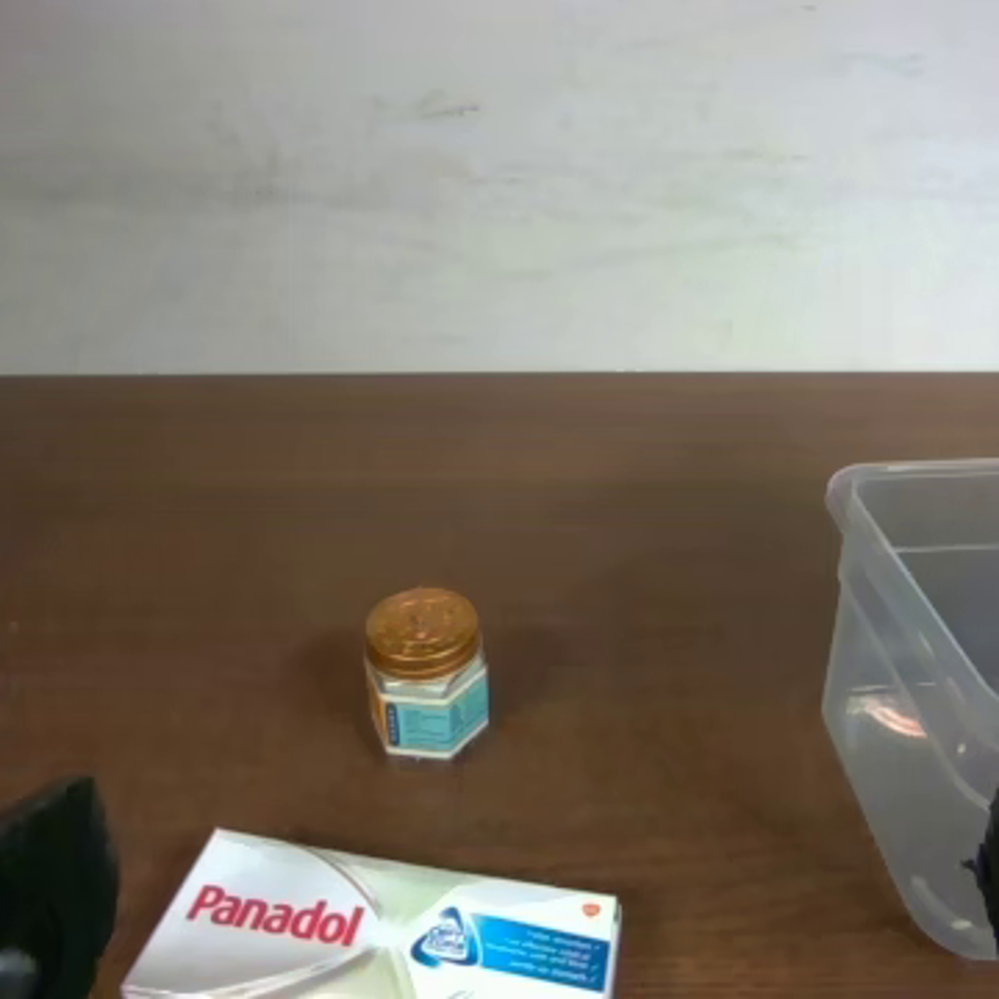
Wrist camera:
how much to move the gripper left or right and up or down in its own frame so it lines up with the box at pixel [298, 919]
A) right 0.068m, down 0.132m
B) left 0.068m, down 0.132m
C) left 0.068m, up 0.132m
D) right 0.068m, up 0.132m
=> B
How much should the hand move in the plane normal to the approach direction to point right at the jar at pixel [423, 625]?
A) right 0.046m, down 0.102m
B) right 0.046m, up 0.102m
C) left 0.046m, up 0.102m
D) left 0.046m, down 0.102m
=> D
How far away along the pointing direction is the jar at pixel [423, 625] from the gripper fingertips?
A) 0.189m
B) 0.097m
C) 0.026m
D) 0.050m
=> A
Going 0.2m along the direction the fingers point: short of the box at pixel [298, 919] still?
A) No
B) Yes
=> A
